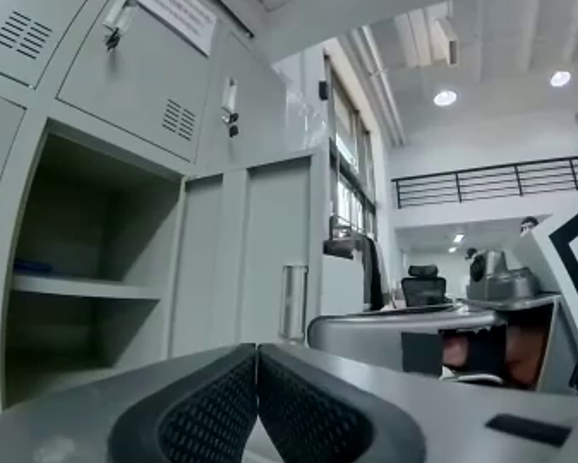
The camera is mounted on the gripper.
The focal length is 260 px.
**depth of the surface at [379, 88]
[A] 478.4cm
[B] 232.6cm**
A

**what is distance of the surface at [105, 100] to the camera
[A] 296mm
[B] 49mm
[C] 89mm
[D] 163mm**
A

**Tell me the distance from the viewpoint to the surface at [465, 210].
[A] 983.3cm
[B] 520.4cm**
B

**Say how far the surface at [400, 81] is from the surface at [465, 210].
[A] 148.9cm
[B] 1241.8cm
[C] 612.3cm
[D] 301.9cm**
D

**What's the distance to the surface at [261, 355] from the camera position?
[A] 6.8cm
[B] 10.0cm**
B

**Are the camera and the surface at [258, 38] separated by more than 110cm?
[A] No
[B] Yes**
B

